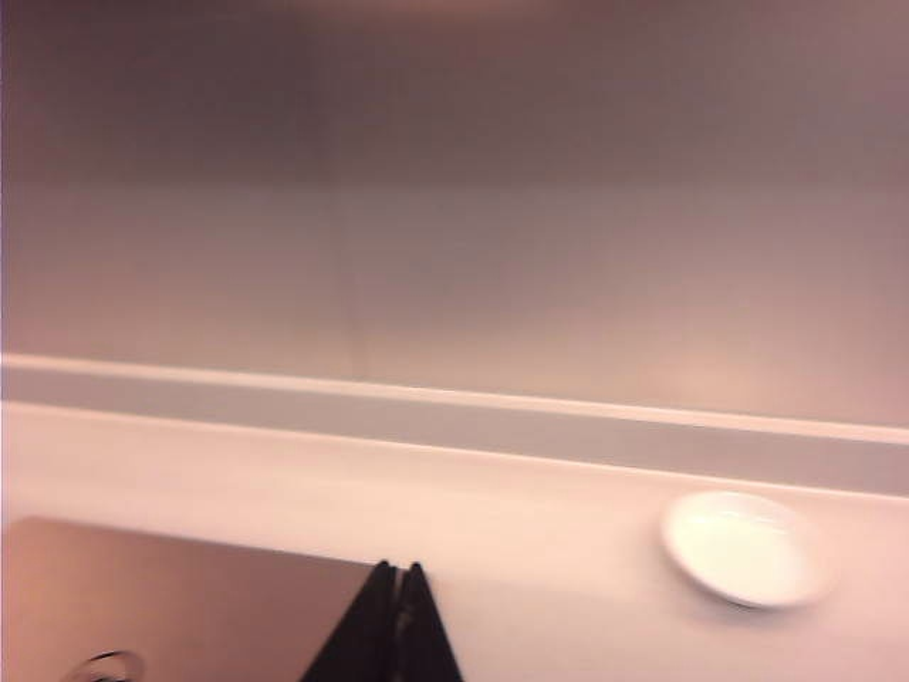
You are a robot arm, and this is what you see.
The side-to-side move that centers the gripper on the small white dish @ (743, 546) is 20 cm right.
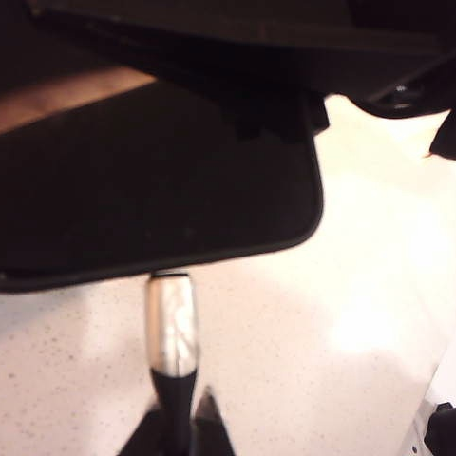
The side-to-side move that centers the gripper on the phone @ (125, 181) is 1 cm left.
